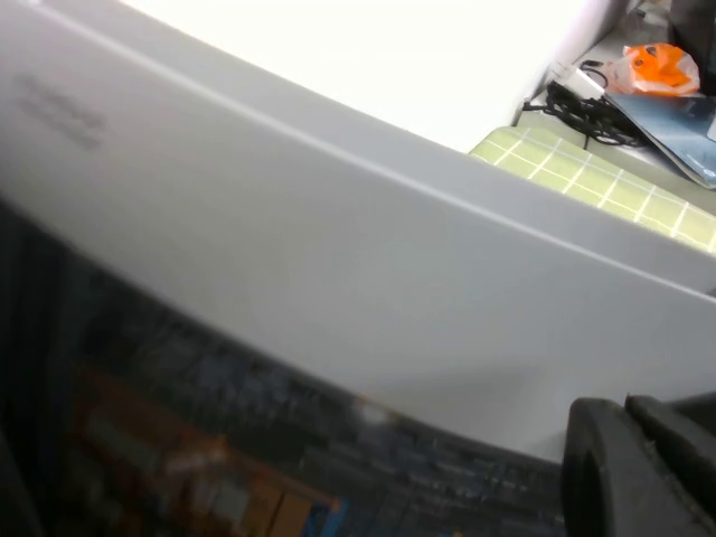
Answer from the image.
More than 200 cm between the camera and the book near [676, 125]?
no
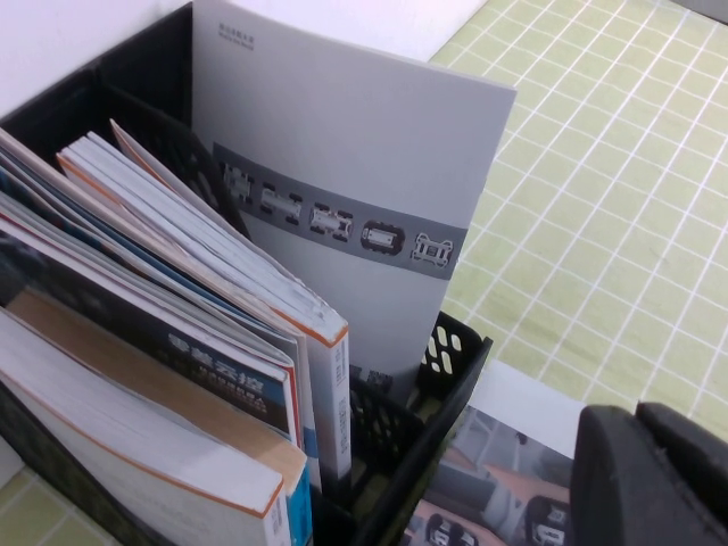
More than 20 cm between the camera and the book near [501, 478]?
yes
